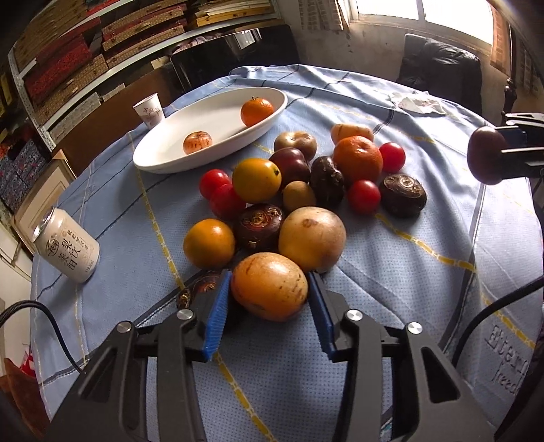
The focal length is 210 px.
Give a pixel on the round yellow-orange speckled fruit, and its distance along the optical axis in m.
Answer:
(269,286), 0.098 m

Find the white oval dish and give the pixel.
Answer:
[163, 160]

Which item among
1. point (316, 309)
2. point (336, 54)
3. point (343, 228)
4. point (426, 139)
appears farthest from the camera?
point (336, 54)

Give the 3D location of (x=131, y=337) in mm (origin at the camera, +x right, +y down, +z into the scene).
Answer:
(-52, 43, 57)

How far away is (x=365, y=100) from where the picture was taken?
0.944 ft

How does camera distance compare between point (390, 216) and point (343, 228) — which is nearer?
point (343, 228)

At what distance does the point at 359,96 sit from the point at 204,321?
0.40 m

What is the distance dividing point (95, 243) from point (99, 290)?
2.55 inches

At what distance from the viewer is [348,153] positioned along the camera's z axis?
0.16 metres

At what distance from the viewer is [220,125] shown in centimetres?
31.5

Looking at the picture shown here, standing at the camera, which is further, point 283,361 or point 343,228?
point 343,228

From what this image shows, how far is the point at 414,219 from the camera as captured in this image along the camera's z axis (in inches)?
5.48

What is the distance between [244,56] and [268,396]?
160.7 cm

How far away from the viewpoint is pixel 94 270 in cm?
18.6

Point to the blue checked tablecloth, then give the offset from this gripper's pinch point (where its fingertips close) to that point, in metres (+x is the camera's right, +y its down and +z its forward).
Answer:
(391, 289), offset (0.078, 0.006, -0.019)

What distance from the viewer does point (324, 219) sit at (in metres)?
0.12

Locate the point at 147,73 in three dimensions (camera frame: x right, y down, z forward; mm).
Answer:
(-776, -958, 899)

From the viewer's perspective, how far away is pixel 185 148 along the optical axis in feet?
0.76

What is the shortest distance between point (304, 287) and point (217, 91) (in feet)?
2.03

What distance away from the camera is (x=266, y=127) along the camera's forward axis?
9.13 inches
